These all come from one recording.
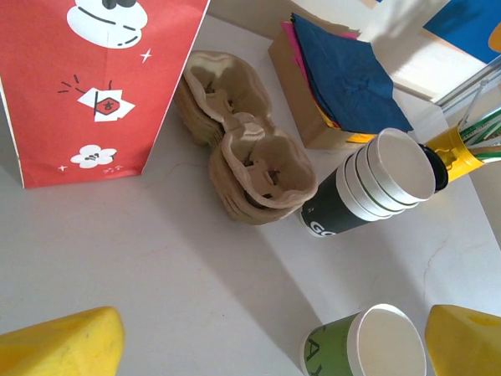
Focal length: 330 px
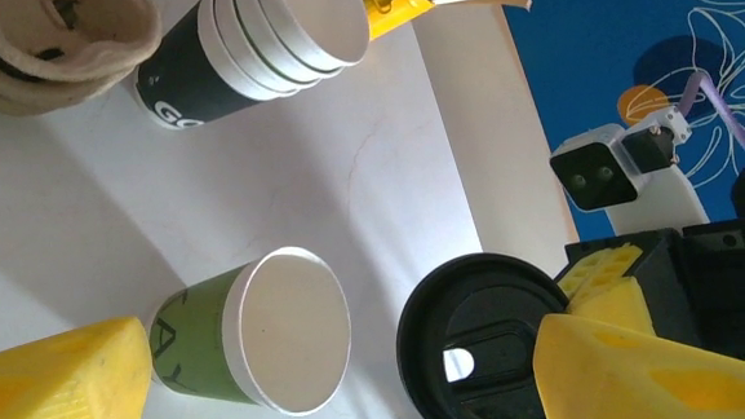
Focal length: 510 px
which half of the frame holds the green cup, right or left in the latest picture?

Left

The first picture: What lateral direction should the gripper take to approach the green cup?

Right

